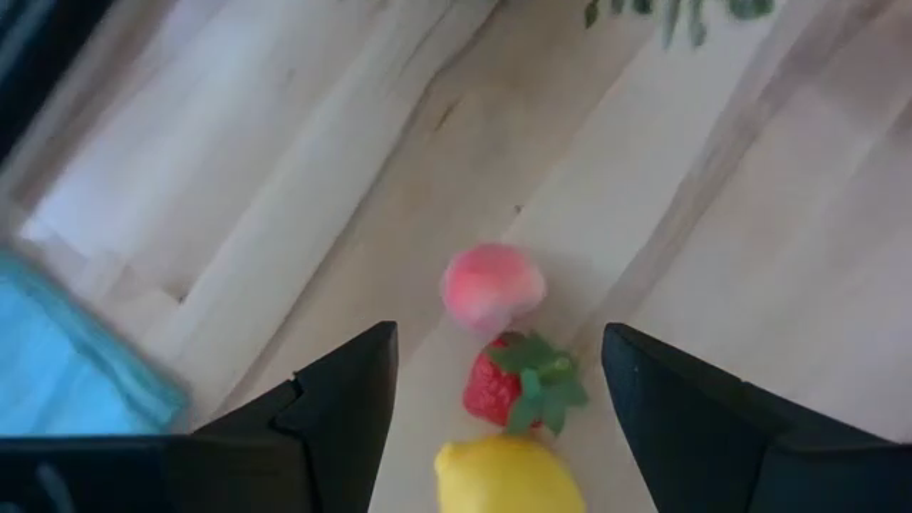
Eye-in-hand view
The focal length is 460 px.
- Which way does the teal cloth seen at column 73, row 378 travel if it's shoved outward, away from the photo's middle, right or left?
- left
- Does the part of the teal cloth seen at column 73, row 378 fall inside the right half of the frame?
- no
